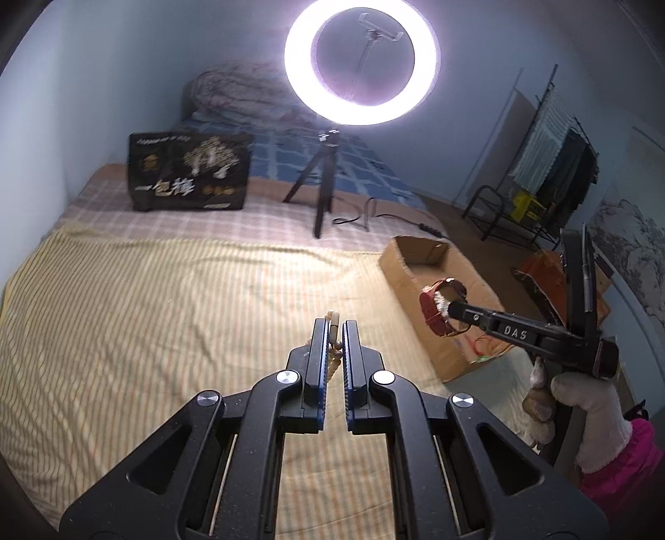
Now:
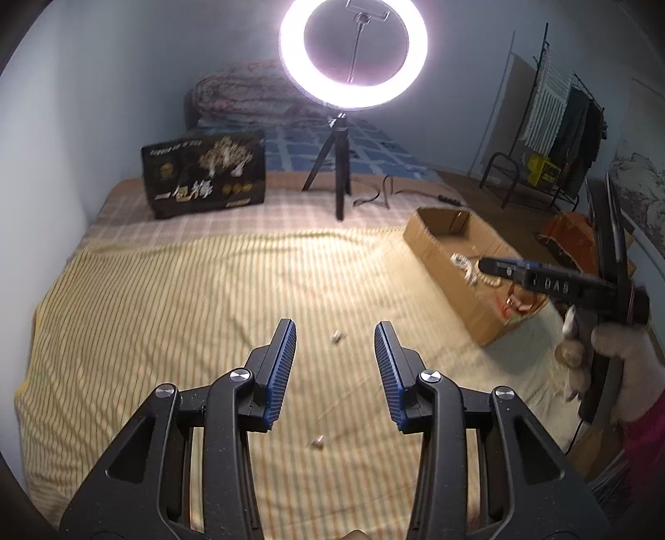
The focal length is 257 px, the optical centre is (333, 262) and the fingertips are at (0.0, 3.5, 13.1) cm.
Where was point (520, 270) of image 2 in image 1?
[486, 316]
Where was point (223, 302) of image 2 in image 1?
[188, 307]
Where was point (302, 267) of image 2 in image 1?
[272, 282]
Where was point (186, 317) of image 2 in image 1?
[149, 318]
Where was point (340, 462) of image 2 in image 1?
[290, 486]
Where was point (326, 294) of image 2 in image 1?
[292, 313]
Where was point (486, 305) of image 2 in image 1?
[454, 341]
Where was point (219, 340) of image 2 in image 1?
[179, 347]
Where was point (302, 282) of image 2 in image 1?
[270, 298]
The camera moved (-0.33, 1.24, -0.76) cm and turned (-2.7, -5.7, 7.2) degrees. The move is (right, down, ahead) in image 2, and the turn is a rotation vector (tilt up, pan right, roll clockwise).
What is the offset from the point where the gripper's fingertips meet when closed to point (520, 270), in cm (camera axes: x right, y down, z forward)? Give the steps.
In image 1: (486, 316)
Lens distortion: too large to triangulate
Estimated depth ~ 17.0 cm
Right of the camera ~ 15.4 cm
Down from the camera ~ 0.7 cm
From the fingertips = (right, down, depth) - fingertips = (15.4, 0.7, 17.0) - (0.0, 3.5, 13.1) = (15.4, -2.8, 3.9) cm
Would closing now pinch that exact spot? no
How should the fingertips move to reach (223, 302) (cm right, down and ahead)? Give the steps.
In image 1: (188, 307)
Lens distortion: too large to triangulate
Estimated depth ~ 30.3 cm
Right of the camera ~ -13.9 cm
Down from the camera ~ 5.1 cm
From the fingertips = (right, down, depth) - fingertips = (-13.9, 5.1, 30.3) - (0.0, 3.5, 13.1) = (-13.9, 1.6, 17.2) cm
Would closing now pinch that exact spot? no
